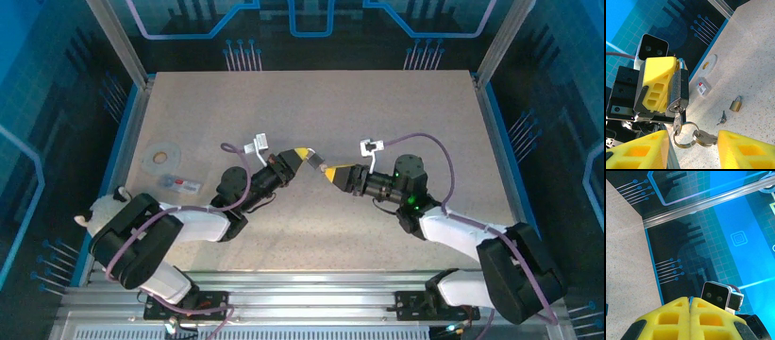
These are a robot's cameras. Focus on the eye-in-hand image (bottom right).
1. Say how far the point at x=736, y=254 is from the rail at pixel x=715, y=200. Round it.
0.33 meters.
2. How far does the camera sit from the rail at pixel x=715, y=200? Round it.
0.79 meters.
3. am i right that the point at x=647, y=273 is further from camera than the point at x=630, y=278
Yes or no?
Yes.
4. Is the point at x=738, y=292 more than 0.1 meters from where the picture was taken? Yes or no?
Yes.
5. From the camera's viewpoint, is the point at x=710, y=186 closer in than the point at x=629, y=281? Yes or no?
No.
6. What's the camera depth reading for the point at x=640, y=206? Round it.
0.69 meters.
